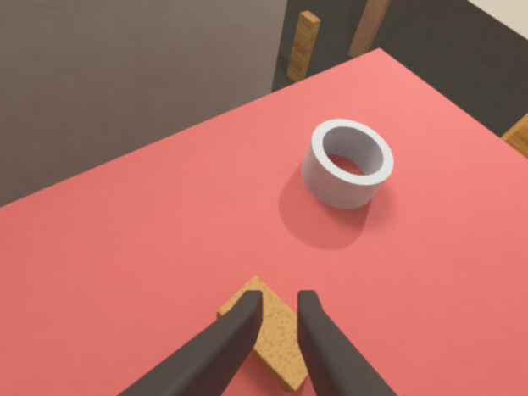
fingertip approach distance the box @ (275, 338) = 7.2 centimeters
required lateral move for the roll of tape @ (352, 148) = Right
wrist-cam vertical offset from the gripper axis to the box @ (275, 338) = Down: 5.4 centimeters
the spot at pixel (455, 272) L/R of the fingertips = Right
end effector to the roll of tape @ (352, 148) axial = 25.0 centimeters
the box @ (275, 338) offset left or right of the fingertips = Left: 0.9 centimeters
